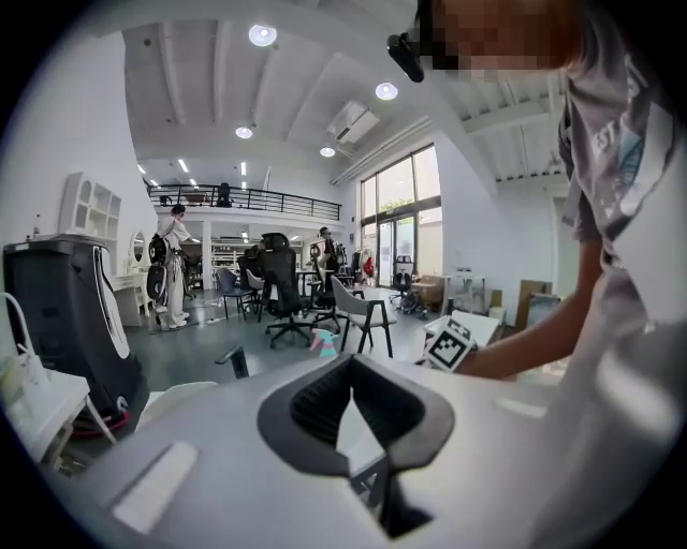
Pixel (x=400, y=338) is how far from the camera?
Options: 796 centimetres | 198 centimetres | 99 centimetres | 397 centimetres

198 centimetres

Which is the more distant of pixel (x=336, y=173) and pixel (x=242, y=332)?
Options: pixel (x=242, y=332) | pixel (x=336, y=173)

pixel (x=336, y=173)

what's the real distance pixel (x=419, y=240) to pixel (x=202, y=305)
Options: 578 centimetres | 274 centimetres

578 centimetres

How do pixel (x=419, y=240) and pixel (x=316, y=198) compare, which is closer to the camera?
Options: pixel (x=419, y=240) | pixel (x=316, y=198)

pixel (x=419, y=240)

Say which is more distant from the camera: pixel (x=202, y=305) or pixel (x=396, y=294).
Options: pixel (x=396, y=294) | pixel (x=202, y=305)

pixel (x=396, y=294)

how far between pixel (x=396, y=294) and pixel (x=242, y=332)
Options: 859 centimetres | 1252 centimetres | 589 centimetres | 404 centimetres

404 centimetres

